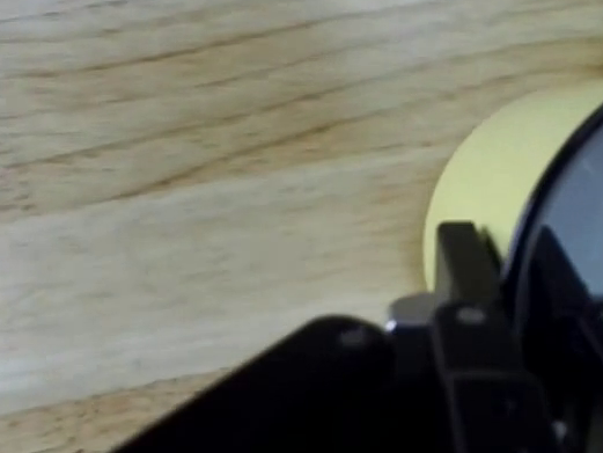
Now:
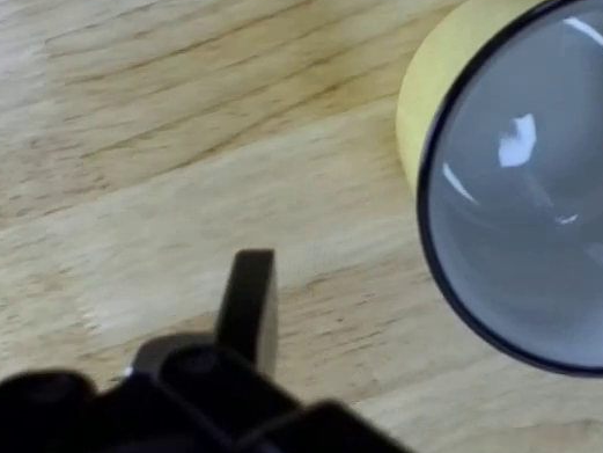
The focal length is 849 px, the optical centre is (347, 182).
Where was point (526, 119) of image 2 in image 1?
hidden
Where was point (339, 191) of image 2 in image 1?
[310, 255]
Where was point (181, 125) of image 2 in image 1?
[134, 146]
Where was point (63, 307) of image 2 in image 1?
out of view
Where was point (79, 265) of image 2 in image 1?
out of view
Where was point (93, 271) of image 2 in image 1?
out of view
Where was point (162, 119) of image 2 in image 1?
[114, 136]
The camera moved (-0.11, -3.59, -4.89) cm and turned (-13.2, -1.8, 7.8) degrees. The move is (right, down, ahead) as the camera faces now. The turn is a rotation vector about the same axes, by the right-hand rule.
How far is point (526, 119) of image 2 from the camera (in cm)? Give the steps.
Match in image 1: hidden, so can't triangulate
Estimated depth ≈ 26.1 cm
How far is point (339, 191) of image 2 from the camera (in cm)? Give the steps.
Match in image 1: (310, 255)
Lens distortion: small
Without the rotation = (310, 255) rotated by (13.2, 1.8, -7.8) degrees = (333, 62)
Parallax in y = 62 − 191 = -129 px
Pixels from centre = 62 − 182 = -120 px
Depth = (focal length × move down − pixels from centre × move ahead) ÷ parallax = (849 × (-3.59) − (-120) × (-4.89)) ÷ (-129) = (-3047.91 − 586.8) ÷ (-129) = -3634.71 ÷ (-129) = 28.2 cm
